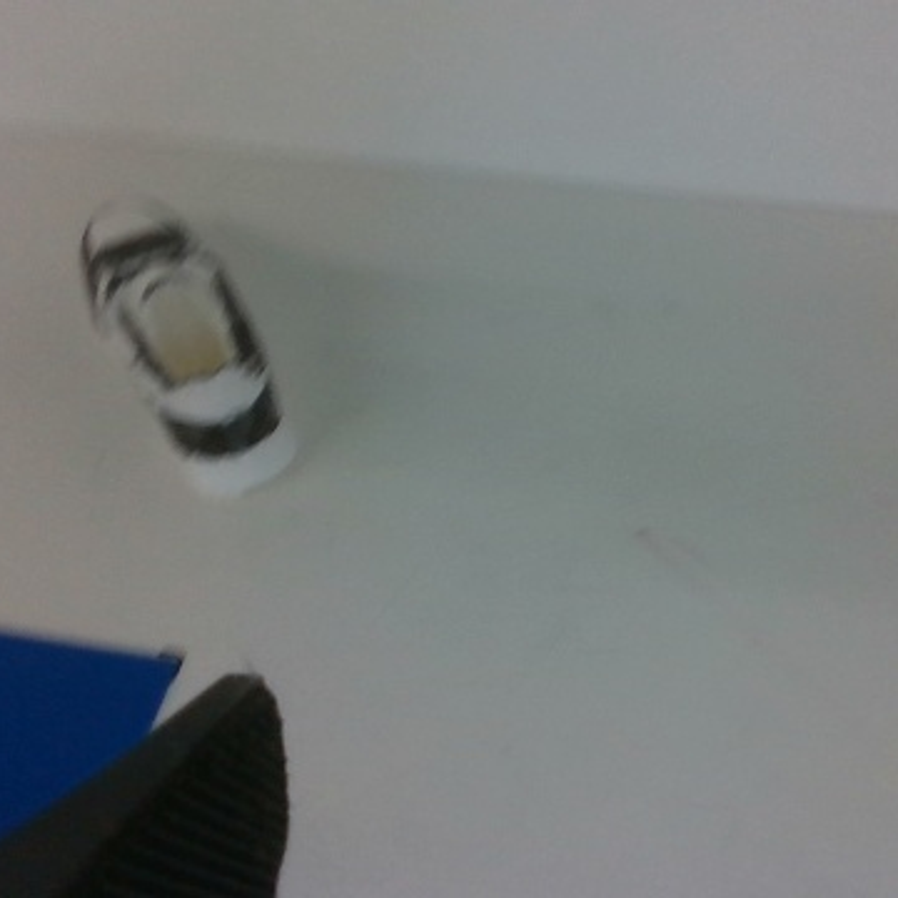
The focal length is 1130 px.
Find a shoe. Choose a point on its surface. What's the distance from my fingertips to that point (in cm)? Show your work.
Where the fingertips would meet: at (632, 747), depth ≈ 11.9 cm
Shoe: at (173, 323), depth ≈ 41.7 cm
Forward = object depth − fingertip depth = 41.7 − 11.9 = 29.8 cm
Right of the fingertips ≈ -15.3 cm
Down from the fingertips ≈ -7.7 cm
Total distance = √(forward² + right² + down²) = √(29.8² + (-15.3)² + (-7.7)²) = 34.4 cm
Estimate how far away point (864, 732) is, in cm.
39.9
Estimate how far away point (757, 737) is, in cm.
39.7
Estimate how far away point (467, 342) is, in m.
0.512
